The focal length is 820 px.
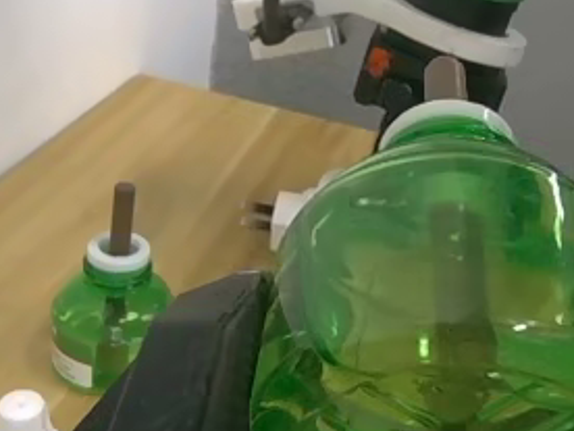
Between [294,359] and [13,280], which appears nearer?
[294,359]

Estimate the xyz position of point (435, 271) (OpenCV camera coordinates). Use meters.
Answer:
(0.015, 0.006, 0.080)

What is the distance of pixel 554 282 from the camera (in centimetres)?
7.6

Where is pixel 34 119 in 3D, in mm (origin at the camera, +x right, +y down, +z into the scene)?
(-125, -48, 424)

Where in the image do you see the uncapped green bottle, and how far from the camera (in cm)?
(454, 357), 7.4 cm

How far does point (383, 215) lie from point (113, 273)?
0.650 feet

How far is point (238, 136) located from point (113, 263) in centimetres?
22.2

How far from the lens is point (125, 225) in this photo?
10.70 inches

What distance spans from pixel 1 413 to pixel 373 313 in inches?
7.29

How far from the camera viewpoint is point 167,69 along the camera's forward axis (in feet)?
1.911

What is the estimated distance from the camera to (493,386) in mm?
76

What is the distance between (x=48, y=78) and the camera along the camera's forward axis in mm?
426

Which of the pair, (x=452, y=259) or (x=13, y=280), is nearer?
(x=452, y=259)

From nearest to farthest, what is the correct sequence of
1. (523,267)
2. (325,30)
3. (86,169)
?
(523,267) < (325,30) < (86,169)

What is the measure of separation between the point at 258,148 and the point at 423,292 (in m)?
0.402

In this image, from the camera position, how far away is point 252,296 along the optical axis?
8.7 centimetres

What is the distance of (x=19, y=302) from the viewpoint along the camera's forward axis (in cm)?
32.9

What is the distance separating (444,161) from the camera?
0.304ft
